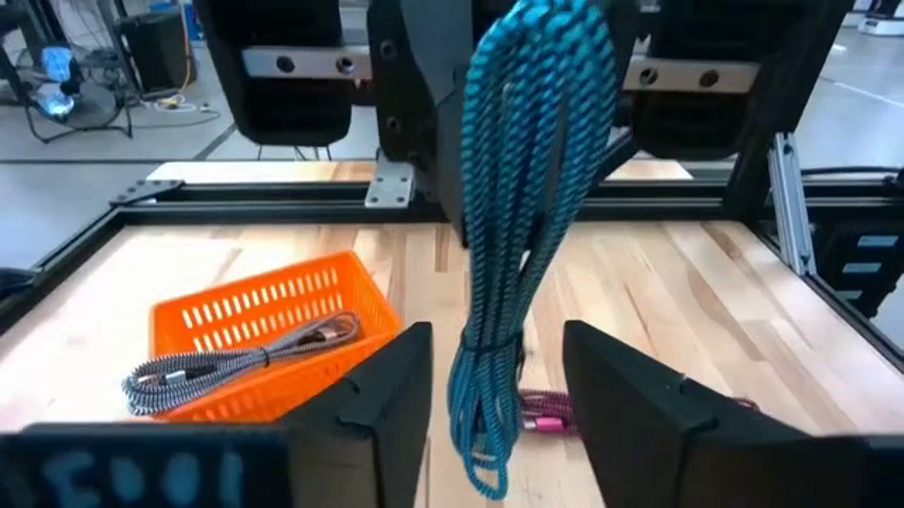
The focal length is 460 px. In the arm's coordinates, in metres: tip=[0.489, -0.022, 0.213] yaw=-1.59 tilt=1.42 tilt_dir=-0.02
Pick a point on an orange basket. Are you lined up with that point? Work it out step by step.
Orange basket: pixel (233, 316)
Spot straight below the gripper: (498, 337)
Offset right in the image ≈ -0.183 m
Offset up in the image ≈ 0.201 m
Image right, in the arm's axes = (cos(yaw), sin(yaw)) = (cos(-1.59), sin(-1.59)) = (-0.019, -1.000)
Image up, in the arm's axes = (-sin(yaw), cos(yaw)) = (1.000, -0.019)
Move = offset right × image right + offset up × image up = -0.183 × (-0.019, -1.000) + 0.201 × (1.000, -0.019) = (0.204, 0.179) m
Goal = tip + move = (0.489, -0.022) + (0.204, 0.179) = (0.693, 0.157) m
Distance to move = √(0.204² + 0.179²) = 0.271 m
Lined up (within 0.02 m)? 0.271 ≥ 0.02, so no
